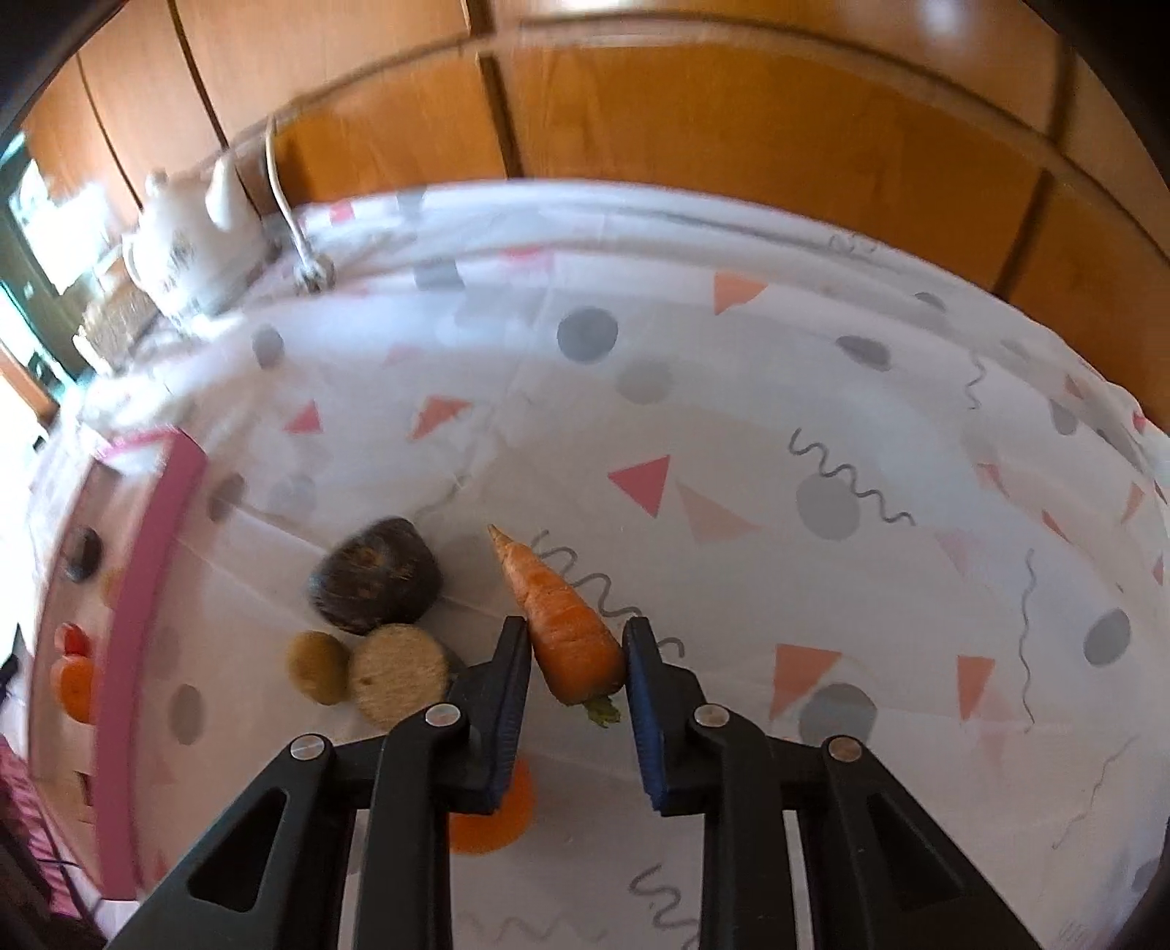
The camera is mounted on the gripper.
Moving rightward in the image from the small yellow fruit near [319, 661], is the gripper heading away from or toward the carrot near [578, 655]?
Options: away from | toward
Answer:
toward
Pushing the carrot in a straight line until it touches the dark fruit near [379, 579]: which way does the carrot travel in the camera's view, left or right?
Options: left | right
Answer:
left
Does dragging the small yellow fruit near [319, 661] leftward take it away from the middle of the image?
Options: no | yes
Answer:
yes
